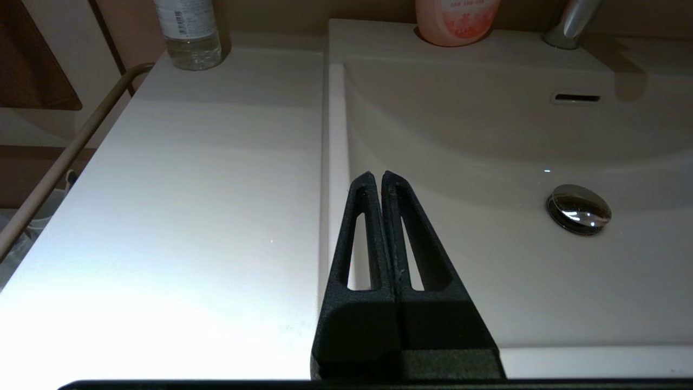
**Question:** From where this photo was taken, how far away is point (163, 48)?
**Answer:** about 52.0cm

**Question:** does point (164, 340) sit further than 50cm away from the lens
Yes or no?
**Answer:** no

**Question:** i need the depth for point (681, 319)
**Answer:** about 33.5cm

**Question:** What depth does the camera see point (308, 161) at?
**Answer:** about 36.0cm

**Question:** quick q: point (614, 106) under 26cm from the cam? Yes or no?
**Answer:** no

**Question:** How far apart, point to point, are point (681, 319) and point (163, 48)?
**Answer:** about 70.8cm

